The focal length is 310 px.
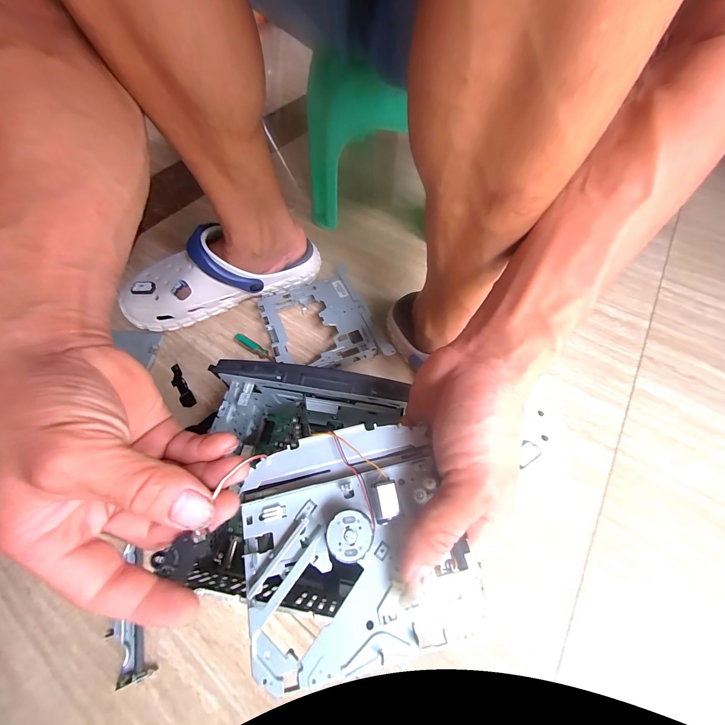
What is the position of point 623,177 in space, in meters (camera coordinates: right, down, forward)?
(0.145, -0.102, 0.169)

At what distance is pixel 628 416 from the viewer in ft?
1.283

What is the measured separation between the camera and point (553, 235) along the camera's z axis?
0.600 feet

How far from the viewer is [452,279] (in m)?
0.256

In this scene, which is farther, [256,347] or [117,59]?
[256,347]

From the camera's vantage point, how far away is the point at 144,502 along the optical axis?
13.9 cm

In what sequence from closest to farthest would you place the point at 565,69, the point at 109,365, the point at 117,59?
the point at 565,69
the point at 109,365
the point at 117,59

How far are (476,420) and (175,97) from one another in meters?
0.299

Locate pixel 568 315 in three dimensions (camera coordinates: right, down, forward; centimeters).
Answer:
(11.7, -2.6, 17.3)

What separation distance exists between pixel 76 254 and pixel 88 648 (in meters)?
0.336

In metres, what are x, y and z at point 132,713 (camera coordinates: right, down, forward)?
(-0.187, 0.286, 0.248)

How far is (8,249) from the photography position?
163mm

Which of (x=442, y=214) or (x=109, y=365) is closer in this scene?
(x=109, y=365)

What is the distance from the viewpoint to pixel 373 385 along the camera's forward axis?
0.263 m

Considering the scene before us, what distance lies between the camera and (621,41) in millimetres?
109

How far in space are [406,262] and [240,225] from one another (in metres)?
0.274

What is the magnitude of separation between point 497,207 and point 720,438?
46.0 cm

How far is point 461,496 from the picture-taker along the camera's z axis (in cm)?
14.7

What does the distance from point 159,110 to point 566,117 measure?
0.901 ft

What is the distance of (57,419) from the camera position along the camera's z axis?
0.439ft

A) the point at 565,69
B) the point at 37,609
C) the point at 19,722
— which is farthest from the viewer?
the point at 37,609

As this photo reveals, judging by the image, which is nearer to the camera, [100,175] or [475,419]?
[475,419]

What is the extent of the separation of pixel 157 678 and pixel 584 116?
1.574 feet
